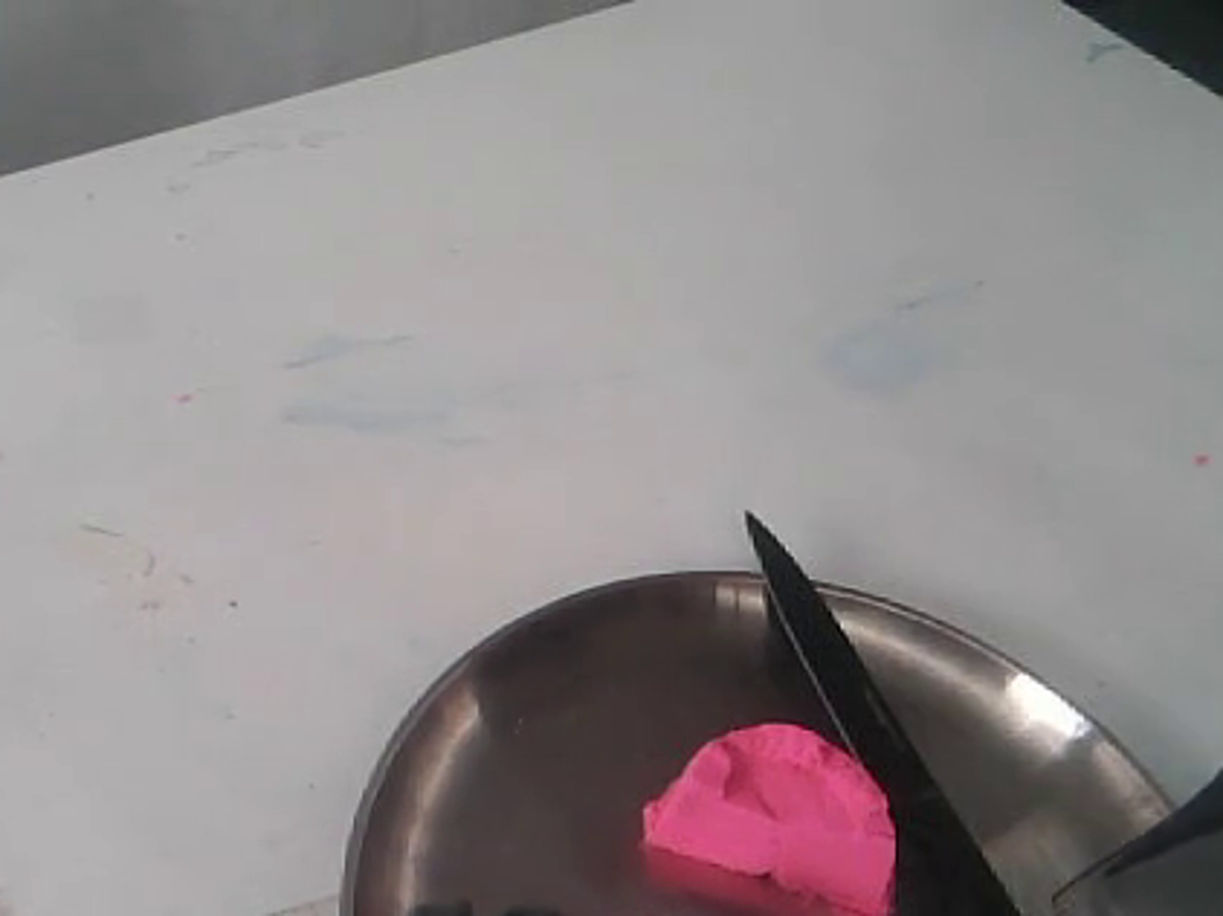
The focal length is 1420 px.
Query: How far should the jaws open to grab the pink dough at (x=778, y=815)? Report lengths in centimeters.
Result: Maybe 6.5 cm.
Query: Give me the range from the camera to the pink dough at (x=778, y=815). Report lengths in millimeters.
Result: Estimated at 426 mm.
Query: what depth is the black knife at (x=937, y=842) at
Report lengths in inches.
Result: Roughly 16.5 in.
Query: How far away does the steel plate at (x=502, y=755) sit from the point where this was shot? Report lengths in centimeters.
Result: About 46.0 cm from the camera.
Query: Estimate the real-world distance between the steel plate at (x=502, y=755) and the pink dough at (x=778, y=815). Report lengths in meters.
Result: Looks like 0.089 m.
